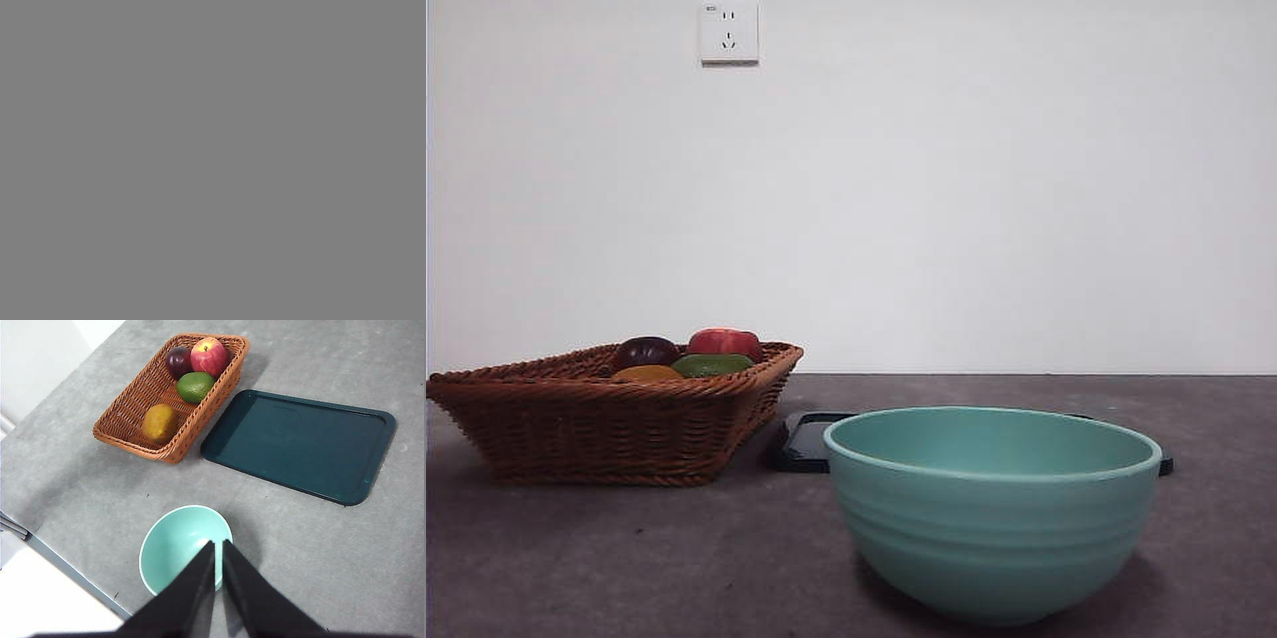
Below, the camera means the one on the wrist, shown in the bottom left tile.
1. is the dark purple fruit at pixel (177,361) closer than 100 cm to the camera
Yes
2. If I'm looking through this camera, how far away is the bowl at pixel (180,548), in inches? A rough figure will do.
16
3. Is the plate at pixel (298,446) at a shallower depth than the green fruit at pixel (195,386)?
Yes
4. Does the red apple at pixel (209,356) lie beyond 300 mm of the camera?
Yes
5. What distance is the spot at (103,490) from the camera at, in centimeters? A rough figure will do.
54
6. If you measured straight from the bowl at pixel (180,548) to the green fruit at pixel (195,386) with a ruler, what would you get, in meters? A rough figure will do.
0.28
